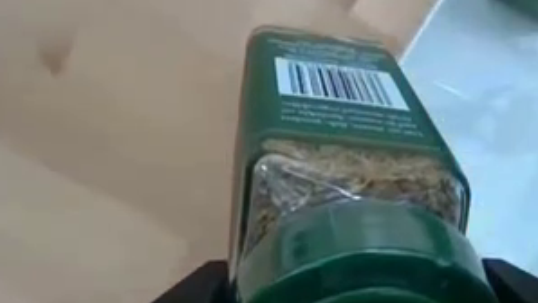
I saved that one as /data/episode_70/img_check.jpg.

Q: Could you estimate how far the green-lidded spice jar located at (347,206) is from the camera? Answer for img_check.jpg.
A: 9.2 cm.
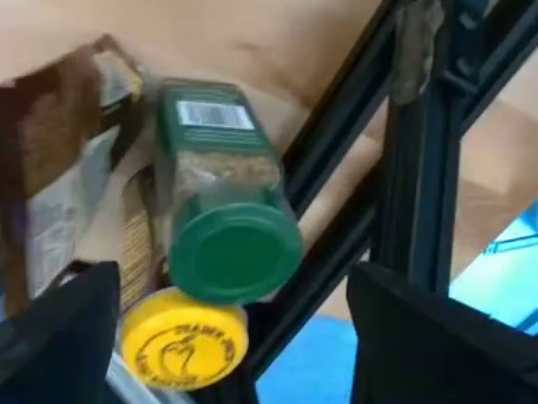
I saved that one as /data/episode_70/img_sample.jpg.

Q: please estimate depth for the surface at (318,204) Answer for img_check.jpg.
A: 9.9 cm.
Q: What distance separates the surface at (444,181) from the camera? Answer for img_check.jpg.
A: 10.4 cm.
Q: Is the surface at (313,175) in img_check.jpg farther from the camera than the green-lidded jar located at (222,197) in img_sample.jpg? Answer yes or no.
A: No.
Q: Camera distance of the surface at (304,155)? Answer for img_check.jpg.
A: 10.4 cm.
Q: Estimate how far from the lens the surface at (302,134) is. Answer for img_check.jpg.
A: 11.0 cm.
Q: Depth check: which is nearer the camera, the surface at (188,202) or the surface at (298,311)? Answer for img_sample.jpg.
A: The surface at (188,202).
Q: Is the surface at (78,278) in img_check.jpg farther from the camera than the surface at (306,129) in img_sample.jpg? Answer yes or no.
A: Yes.
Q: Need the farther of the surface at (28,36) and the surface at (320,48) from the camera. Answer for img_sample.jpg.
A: The surface at (320,48).
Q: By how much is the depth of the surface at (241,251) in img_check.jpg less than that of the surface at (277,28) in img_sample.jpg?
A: 10.9 cm.
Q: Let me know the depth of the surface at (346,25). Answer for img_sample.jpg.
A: 22.3 cm.
